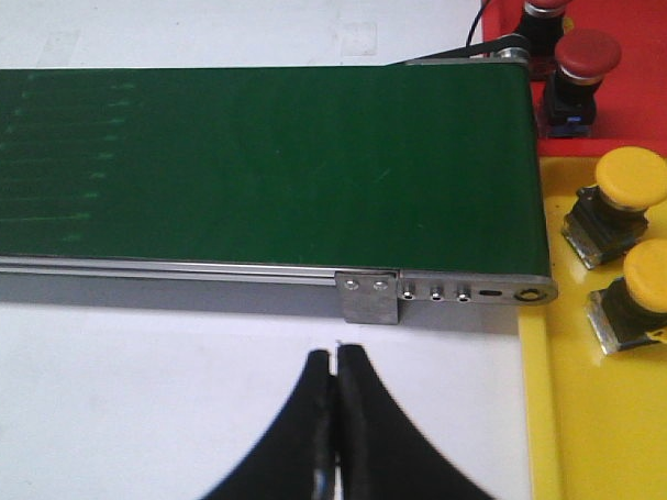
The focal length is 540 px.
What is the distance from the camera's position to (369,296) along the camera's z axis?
305 mm

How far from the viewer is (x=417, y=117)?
331 millimetres

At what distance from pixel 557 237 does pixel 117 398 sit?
0.30 meters

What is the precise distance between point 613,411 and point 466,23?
1.078 ft

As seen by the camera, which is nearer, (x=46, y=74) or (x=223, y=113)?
(x=223, y=113)

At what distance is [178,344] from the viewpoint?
0.35 m

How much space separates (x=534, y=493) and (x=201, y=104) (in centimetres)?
29.6

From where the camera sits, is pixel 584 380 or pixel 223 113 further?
pixel 223 113

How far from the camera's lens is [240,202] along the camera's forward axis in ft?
1.03

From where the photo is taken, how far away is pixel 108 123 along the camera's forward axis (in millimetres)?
355

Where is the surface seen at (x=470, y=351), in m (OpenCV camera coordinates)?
(0.083, 0.061, 0.330)

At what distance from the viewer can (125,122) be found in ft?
1.16

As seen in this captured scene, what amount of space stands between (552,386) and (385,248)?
11.6cm

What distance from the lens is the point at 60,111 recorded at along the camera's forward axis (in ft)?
1.20

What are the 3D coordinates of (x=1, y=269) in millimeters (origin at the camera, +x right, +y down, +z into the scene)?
(-196, 12, 323)

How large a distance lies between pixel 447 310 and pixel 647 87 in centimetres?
23.9

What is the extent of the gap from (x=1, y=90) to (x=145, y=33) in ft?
0.53

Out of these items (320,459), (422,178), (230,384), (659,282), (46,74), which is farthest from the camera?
(46,74)

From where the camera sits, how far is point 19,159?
13.70 inches

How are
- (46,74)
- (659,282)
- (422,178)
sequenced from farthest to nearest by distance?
(46,74) > (422,178) > (659,282)

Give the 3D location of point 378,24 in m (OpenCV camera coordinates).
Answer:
(0.040, -0.198, 0.477)

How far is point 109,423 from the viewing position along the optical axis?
33.3 centimetres

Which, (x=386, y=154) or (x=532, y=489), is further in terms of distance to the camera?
(x=386, y=154)
